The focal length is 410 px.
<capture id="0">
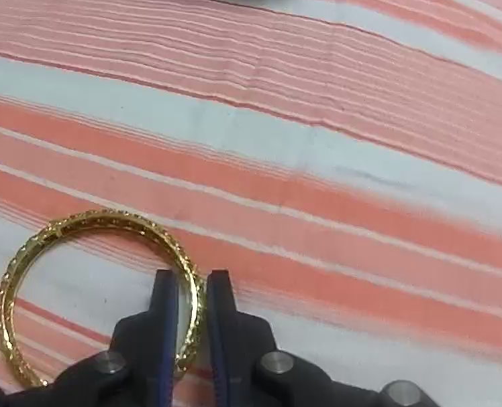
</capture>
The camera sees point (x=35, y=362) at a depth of 10.8 centimeters.
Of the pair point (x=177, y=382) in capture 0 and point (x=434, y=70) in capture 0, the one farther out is point (x=434, y=70) in capture 0.
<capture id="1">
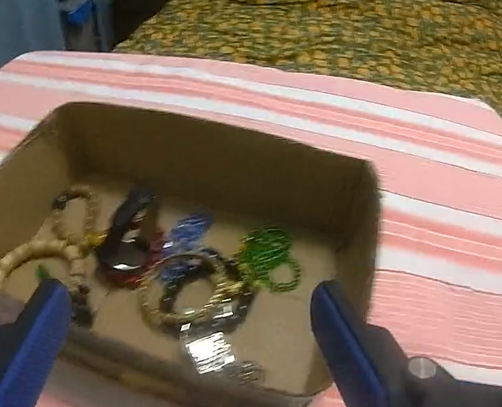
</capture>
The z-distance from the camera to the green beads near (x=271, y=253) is 34.7 centimeters.
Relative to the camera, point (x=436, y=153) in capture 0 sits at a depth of 17.1 centimeters.
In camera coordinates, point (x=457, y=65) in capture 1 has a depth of 145.2 centimeters.
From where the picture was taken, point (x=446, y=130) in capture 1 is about 53.5 centimeters away.
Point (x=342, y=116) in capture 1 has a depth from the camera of 53.9 centimeters.
